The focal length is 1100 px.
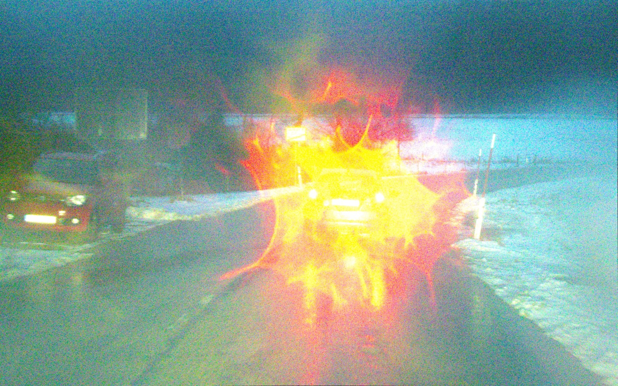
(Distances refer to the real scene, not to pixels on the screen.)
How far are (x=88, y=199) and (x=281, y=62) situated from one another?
30046 millimetres

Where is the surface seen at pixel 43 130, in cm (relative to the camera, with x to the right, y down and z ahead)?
(-537, -119, 2244)

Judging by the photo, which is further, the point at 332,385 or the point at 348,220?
the point at 348,220

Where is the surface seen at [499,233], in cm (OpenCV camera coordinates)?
(415, 94, 2385)

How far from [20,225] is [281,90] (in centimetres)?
3045

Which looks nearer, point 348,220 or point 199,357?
point 199,357

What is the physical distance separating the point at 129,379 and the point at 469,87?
1717 centimetres

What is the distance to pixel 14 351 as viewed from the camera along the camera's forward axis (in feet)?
28.5

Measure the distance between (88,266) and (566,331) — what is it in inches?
407

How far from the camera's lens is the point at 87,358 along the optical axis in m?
8.52

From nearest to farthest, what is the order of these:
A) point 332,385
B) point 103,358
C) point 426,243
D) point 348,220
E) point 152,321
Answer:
point 332,385, point 103,358, point 152,321, point 348,220, point 426,243

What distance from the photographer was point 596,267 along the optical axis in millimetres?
19776

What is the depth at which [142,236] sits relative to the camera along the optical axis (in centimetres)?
2138

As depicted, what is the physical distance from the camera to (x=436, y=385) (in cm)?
804

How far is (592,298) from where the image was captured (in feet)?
45.9

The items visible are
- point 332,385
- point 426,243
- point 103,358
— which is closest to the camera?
point 332,385

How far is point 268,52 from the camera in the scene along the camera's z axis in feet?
160

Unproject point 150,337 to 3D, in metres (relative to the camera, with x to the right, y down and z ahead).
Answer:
(-1.36, 1.28, 9.56)

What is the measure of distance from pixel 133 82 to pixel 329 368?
66.8 ft

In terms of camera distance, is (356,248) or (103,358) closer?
(103,358)

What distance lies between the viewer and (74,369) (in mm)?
8054

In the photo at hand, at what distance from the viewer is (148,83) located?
27.7 m

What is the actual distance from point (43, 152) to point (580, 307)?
1242 cm
